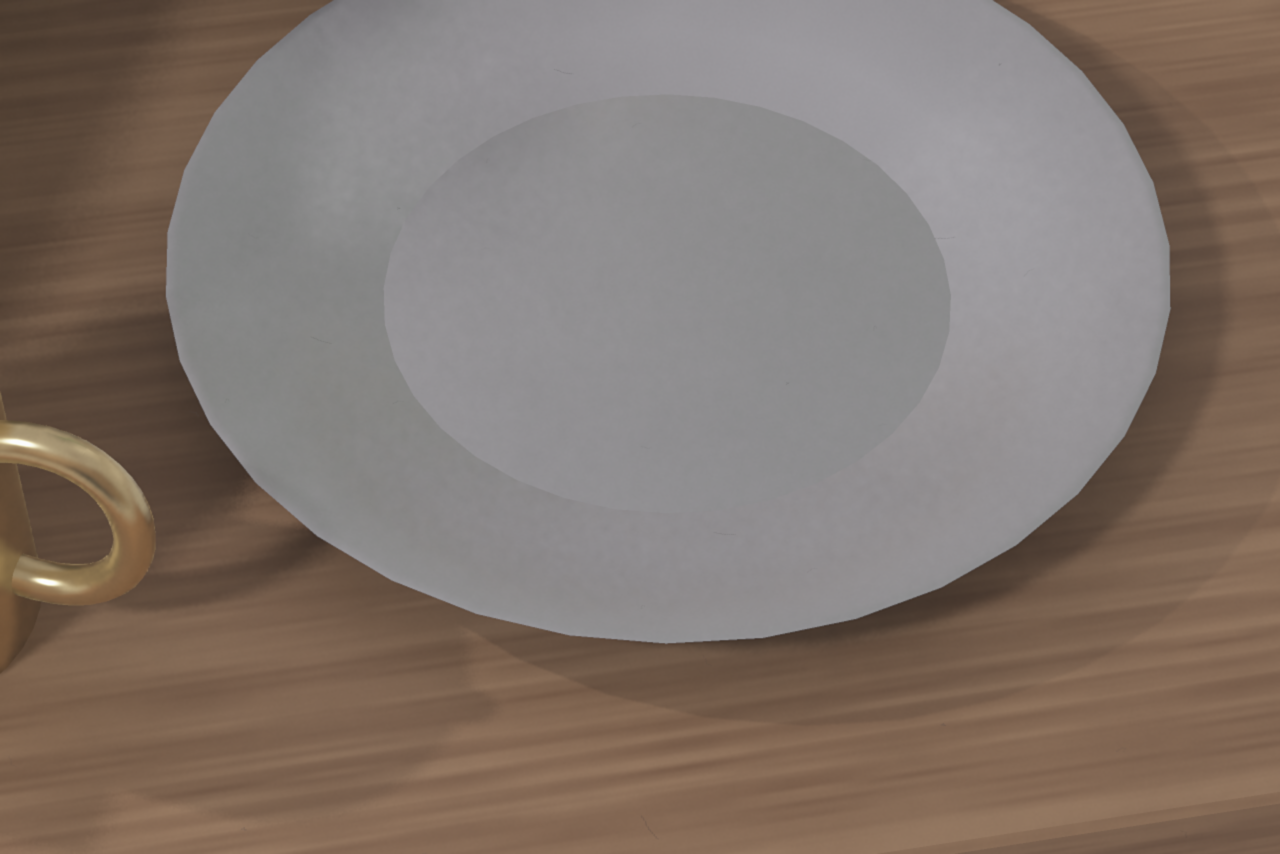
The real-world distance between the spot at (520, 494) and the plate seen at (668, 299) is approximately 7.8 centimetres.
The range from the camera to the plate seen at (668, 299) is 83.8 centimetres.
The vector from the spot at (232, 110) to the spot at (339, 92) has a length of 3.3 centimetres.
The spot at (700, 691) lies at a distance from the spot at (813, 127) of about 19.4 centimetres.
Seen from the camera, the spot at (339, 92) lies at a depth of 87.1 centimetres.
